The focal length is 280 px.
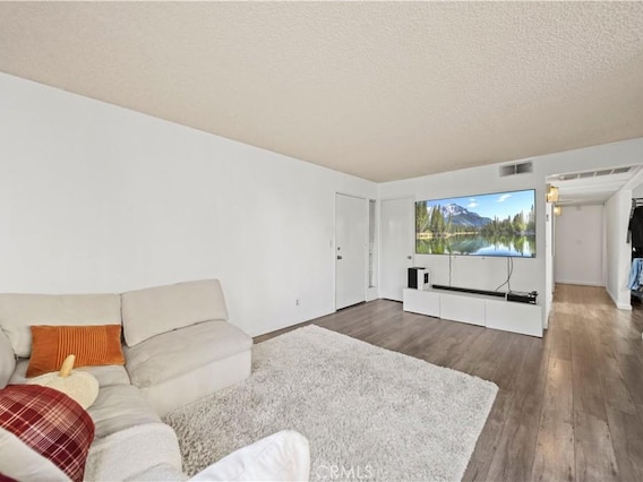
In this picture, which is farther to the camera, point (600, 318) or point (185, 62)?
point (600, 318)

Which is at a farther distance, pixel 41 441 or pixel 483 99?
pixel 483 99

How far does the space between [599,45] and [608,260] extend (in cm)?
709

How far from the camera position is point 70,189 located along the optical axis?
7.10ft

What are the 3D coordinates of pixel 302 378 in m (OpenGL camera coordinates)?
(-0.17, -1.20, -2.40)

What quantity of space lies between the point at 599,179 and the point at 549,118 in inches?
115

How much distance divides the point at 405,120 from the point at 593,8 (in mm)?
1374

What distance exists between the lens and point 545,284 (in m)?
3.90

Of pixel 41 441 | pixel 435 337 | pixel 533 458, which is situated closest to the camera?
pixel 41 441

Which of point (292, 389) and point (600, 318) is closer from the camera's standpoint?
point (292, 389)

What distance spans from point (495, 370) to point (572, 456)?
1.02 meters

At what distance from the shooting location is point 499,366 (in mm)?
2747

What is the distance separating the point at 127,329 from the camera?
2149 mm

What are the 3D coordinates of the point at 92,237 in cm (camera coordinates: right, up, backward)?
(-195, 3, -227)

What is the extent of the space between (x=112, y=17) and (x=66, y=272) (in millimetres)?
1866

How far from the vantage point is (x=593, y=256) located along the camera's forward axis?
24.0ft

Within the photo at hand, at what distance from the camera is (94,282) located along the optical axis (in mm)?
2274

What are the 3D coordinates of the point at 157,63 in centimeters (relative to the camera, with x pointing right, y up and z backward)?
(-110, 118, -180)

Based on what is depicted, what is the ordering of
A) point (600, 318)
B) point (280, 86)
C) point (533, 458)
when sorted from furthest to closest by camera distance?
point (600, 318)
point (280, 86)
point (533, 458)

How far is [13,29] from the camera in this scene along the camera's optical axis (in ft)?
4.89

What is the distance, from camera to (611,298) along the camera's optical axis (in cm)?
569

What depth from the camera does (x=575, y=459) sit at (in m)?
1.63

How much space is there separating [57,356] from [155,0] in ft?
6.90
